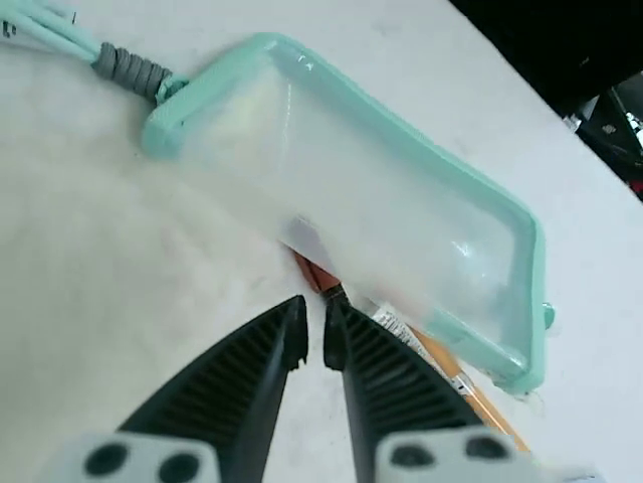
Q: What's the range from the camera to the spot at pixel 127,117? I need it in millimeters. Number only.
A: 242
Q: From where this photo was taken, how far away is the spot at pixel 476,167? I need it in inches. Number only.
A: 15.3
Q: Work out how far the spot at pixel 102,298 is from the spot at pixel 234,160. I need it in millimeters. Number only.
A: 106
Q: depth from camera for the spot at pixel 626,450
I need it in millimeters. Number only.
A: 343
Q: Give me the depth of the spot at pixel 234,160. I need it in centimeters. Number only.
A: 26.4
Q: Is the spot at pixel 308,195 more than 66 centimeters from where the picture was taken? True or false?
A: false
